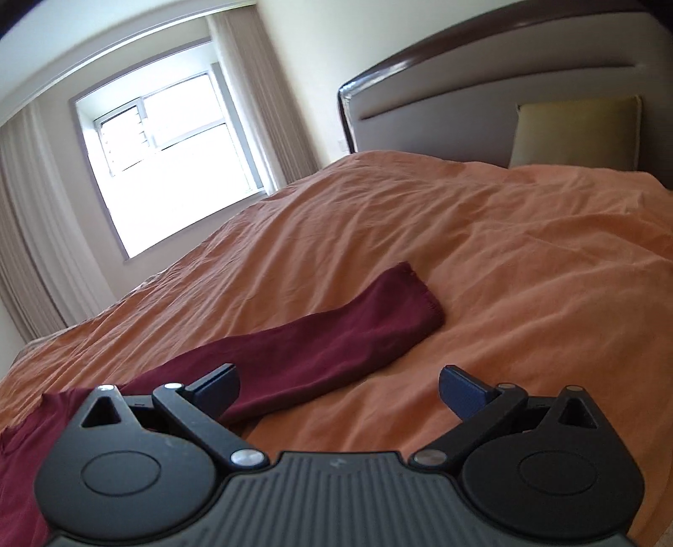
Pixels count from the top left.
Question: What distance is there between point (x=454, y=348) and the sweater sleeve at (x=337, y=341)? [m]
Answer: Approx. 0.095 meters

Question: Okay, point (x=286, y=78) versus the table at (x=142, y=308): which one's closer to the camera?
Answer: Not found

Question: Which one's further back, point (x=561, y=375) or point (x=324, y=278)?
Answer: Point (x=324, y=278)

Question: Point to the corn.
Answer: No corn visible

Question: Where in the image do you see a padded headboard, and how far from the camera (in m)?
Answer: (x=505, y=85), 0.673 meters

Question: Find the pale yellow pillow. Give the pixel, then the depth in m.
Answer: (x=577, y=131), 0.469 meters

Question: How far away from the viewer does the duvet at (x=505, y=274) sit? [m]
Answer: Approx. 0.204 meters

